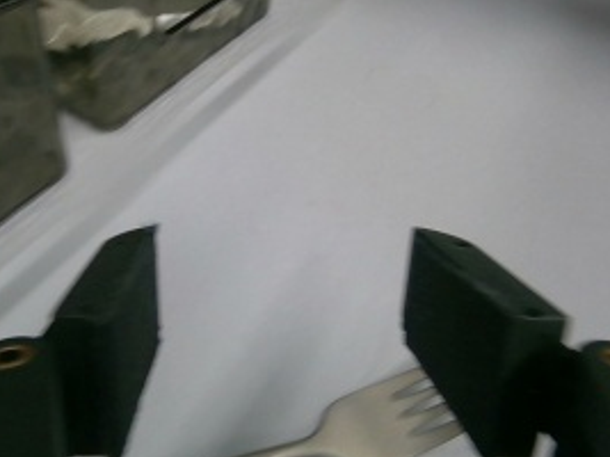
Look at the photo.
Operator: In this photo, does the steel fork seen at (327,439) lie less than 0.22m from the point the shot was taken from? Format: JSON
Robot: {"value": true}
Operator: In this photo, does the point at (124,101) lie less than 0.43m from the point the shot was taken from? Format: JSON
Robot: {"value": true}
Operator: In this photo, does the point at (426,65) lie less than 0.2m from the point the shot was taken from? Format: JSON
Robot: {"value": false}
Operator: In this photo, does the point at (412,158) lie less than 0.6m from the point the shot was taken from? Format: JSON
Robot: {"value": true}
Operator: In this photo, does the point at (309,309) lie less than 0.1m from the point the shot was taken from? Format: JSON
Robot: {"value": false}
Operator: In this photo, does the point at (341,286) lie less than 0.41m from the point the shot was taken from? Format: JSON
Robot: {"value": true}
